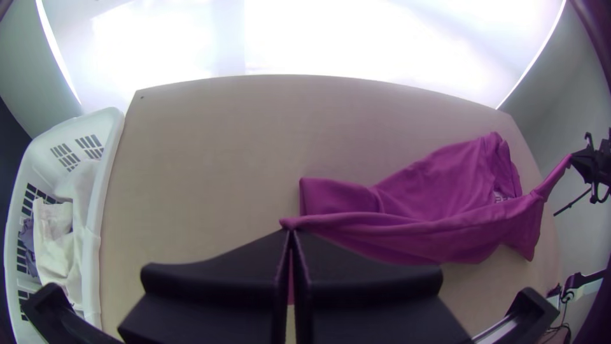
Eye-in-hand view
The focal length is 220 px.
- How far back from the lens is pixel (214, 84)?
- 33.7 centimeters
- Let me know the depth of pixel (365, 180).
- 28.1 centimeters
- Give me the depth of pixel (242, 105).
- 31.8 centimeters
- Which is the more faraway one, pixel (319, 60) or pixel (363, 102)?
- Pixel (319, 60)
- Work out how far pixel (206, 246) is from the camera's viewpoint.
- 21.9 centimeters
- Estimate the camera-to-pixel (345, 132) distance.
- 31.6 centimeters
